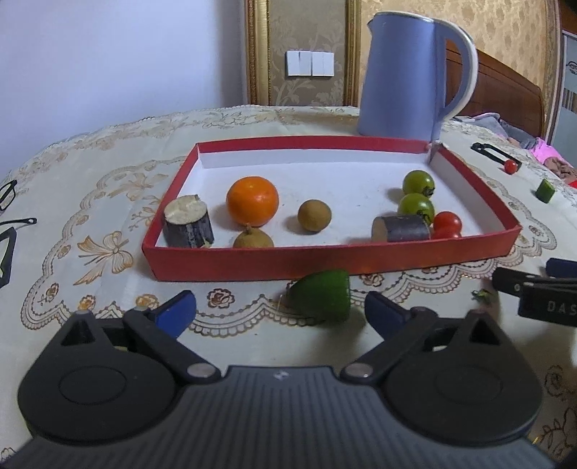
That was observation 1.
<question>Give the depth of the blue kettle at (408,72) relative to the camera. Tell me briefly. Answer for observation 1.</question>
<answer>I'd say 32.2 cm.</answer>
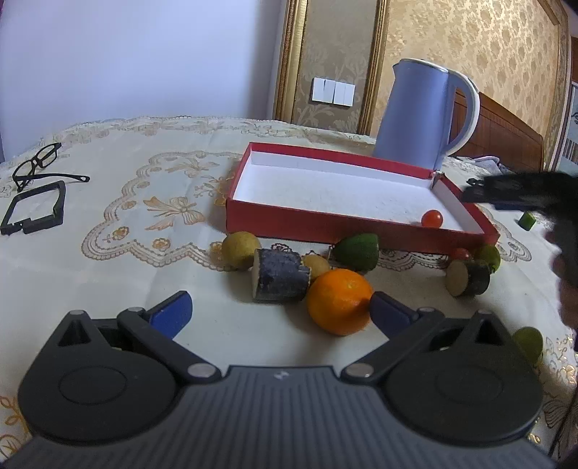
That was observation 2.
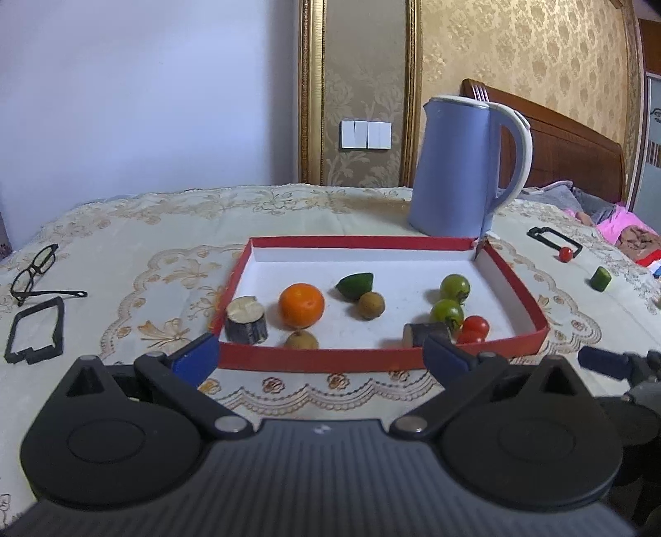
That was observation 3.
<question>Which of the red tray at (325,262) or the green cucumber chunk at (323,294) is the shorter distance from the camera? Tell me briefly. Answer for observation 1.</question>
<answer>The nearer one is the green cucumber chunk.</answer>
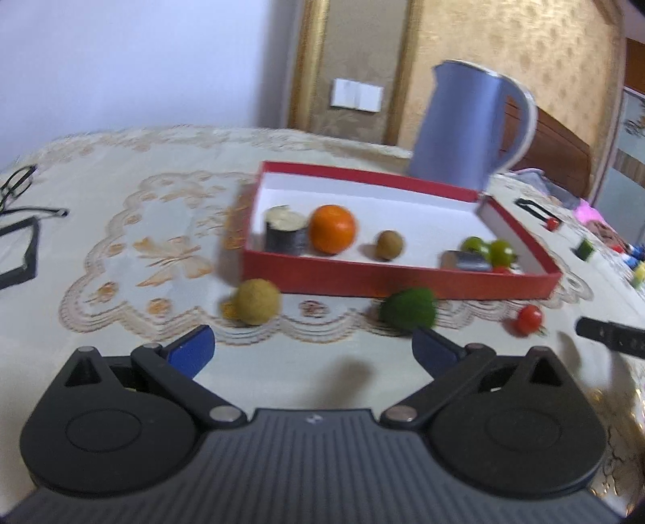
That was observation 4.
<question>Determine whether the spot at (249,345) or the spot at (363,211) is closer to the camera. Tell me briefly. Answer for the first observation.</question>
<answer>The spot at (249,345) is the nearer one.</answer>
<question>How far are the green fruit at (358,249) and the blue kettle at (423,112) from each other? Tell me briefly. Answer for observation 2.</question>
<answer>Around 36.8 cm, point to point.</answer>
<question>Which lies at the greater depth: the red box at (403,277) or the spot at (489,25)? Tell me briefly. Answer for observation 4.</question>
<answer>The spot at (489,25), I'd say.</answer>
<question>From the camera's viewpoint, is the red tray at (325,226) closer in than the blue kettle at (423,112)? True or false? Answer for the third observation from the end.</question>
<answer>True</answer>
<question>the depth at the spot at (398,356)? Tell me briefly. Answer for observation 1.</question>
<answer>That's 6.5 cm.</answer>
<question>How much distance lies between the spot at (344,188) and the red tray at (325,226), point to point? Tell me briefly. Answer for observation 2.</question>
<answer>It's about 14.1 cm.</answer>
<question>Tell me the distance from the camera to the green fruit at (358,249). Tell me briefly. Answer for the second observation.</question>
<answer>Maybe 20.9 cm.</answer>
